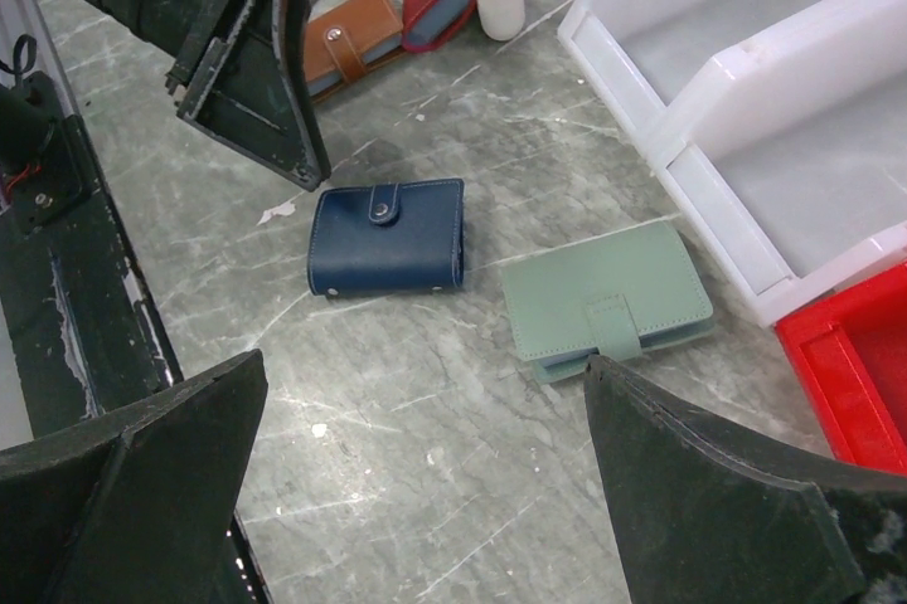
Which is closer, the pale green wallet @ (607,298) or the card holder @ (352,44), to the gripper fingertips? the pale green wallet
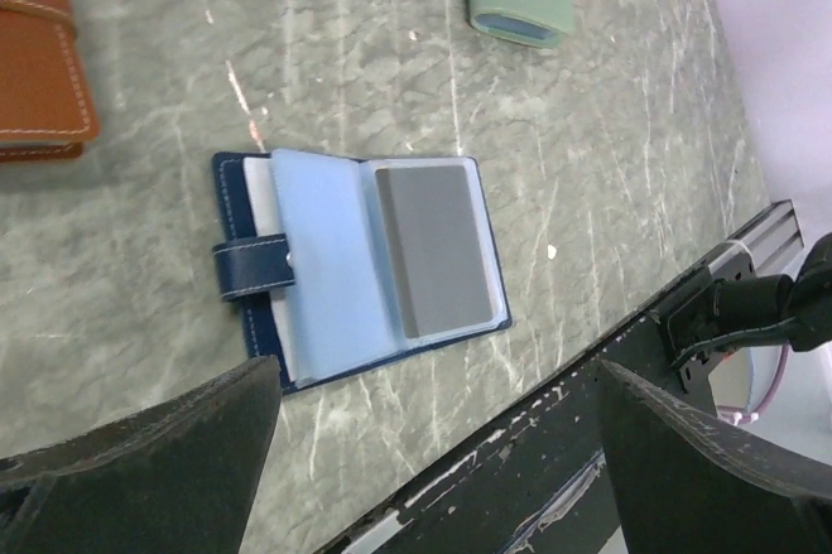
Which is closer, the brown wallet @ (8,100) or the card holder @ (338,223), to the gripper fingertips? the card holder
